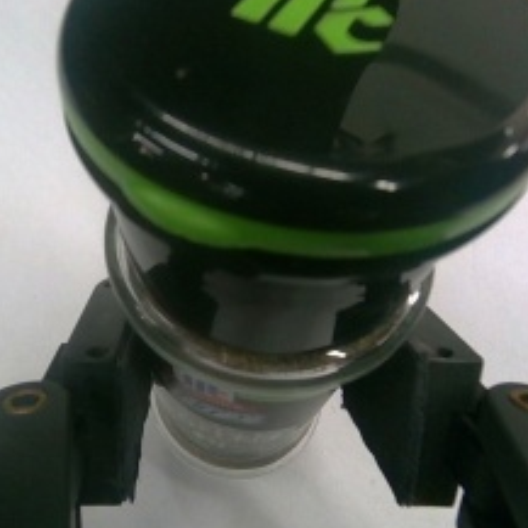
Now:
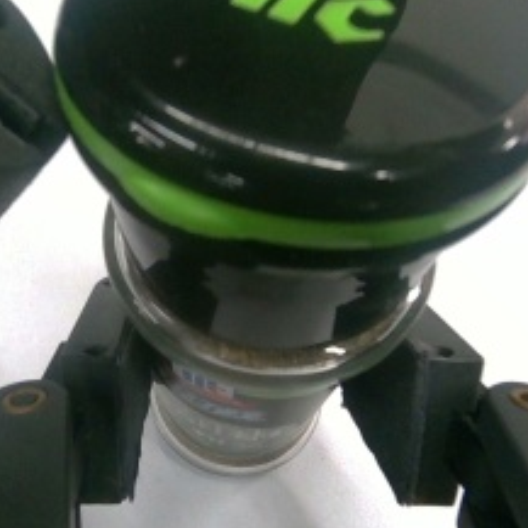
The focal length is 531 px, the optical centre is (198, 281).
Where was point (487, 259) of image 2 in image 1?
[464, 288]
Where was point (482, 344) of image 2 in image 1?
hidden
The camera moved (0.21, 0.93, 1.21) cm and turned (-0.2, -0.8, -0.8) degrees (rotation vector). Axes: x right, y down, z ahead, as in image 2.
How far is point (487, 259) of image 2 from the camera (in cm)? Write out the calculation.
Match in image 1: (464, 288)
Lens distortion: small
With the camera's turn undone = (464, 288) rotated by (0.2, 0.8, 0.8) degrees = (473, 290)
Shift in y = 290 - 259 = 31 px
Pixels from centre = 290 - 281 = 9 px
Depth = (focal length · move down - pixels from centre · move ahead) / shift = (531 · 0.93 - 9 · 1.21) / 31 = (493.83 - 10.89) / 31 = 482.94 / 31 = 15.6 cm
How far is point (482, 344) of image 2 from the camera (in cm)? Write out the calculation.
Match in image 1: hidden, so can't triangulate
Estimated depth ≈ 14.3 cm
